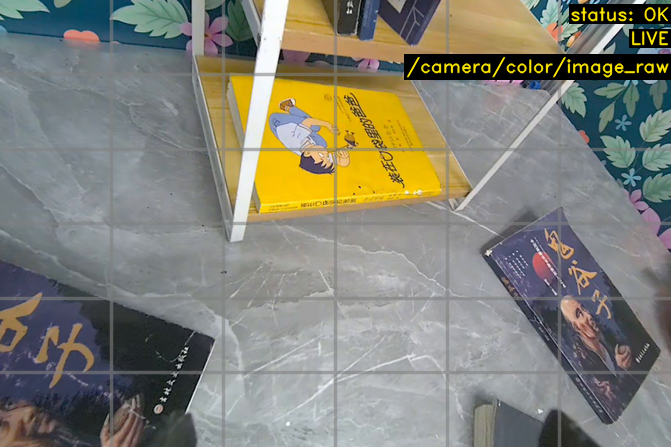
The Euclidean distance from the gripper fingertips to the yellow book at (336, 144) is 33.7 centimetres.
